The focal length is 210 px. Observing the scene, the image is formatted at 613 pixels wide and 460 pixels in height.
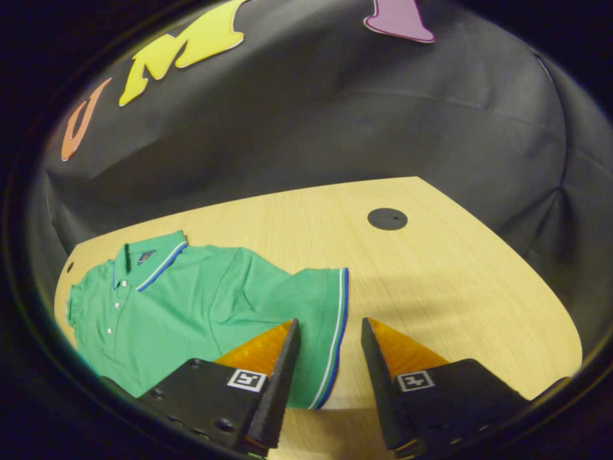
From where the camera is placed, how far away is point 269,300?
175 mm

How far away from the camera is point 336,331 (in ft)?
0.448

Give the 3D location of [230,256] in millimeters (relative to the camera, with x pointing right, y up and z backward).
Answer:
(-90, -34, -228)

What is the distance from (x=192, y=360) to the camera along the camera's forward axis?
6.9cm

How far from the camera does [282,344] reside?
104mm

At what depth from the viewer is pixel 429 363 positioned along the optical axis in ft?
0.214

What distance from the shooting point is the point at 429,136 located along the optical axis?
30.5cm

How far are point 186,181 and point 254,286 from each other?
0.340m

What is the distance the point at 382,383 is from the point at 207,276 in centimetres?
19.8

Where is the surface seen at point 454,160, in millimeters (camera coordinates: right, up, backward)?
(295, 167, -314)

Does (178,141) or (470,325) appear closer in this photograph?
(470,325)

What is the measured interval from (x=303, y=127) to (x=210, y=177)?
22.0 centimetres

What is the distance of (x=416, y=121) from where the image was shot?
0.291 meters

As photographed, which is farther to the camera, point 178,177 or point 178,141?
point 178,177

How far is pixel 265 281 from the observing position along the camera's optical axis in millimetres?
197

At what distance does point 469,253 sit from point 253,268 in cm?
25.0

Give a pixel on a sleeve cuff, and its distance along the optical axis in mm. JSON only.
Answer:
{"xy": [341, 319], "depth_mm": 146}

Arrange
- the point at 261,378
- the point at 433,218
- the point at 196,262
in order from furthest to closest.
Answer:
the point at 433,218
the point at 196,262
the point at 261,378
